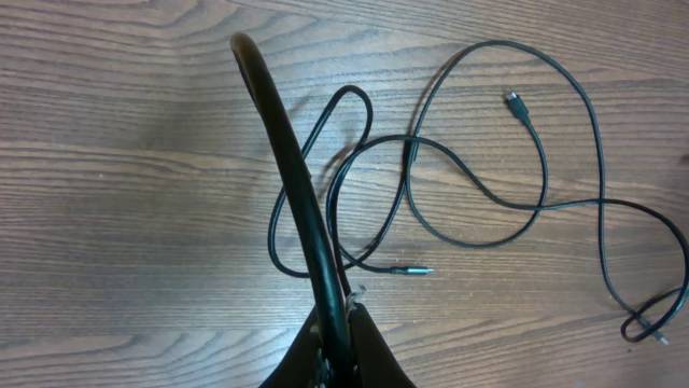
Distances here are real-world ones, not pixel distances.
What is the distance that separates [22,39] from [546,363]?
1.961 ft

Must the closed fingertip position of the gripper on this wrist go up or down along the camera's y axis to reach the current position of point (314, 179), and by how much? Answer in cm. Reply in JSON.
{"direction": "up", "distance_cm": 4.8}

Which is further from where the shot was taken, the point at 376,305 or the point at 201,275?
the point at 376,305

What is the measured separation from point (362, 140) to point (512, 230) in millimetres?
195

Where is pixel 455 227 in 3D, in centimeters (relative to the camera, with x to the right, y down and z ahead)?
(11.3, 3.4, 36.0)

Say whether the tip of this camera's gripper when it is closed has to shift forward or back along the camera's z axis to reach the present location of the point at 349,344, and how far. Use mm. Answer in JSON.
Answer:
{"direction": "back", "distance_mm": 23}

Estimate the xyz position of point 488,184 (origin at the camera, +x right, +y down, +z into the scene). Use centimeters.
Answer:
(14.7, -1.1, 36.0)

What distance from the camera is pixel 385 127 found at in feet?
1.068

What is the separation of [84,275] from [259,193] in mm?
157

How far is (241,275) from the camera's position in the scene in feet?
1.038

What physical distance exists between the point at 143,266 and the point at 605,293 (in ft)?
1.671

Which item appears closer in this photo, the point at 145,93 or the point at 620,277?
the point at 145,93

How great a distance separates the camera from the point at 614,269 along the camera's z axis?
1.377 feet

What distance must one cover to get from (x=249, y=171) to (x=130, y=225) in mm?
106

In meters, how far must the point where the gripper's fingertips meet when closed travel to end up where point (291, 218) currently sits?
0.229

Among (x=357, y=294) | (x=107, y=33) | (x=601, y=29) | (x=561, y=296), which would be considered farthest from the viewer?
(x=561, y=296)

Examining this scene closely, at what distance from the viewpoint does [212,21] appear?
0.913 ft

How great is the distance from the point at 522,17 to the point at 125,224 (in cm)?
41.0

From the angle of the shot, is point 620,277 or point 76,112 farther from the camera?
point 620,277

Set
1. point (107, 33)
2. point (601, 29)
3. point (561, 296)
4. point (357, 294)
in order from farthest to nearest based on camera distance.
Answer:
1. point (561, 296)
2. point (601, 29)
3. point (357, 294)
4. point (107, 33)

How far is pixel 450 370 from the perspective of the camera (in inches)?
15.29

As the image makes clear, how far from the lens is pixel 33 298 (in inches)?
11.03

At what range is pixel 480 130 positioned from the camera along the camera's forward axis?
348 mm

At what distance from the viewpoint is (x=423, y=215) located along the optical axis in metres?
0.349

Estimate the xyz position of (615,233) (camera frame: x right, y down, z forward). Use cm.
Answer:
(32.0, 4.5, 41.0)

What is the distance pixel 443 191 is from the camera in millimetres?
349

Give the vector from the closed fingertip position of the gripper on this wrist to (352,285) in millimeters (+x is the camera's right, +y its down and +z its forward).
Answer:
(8, 54, 247)
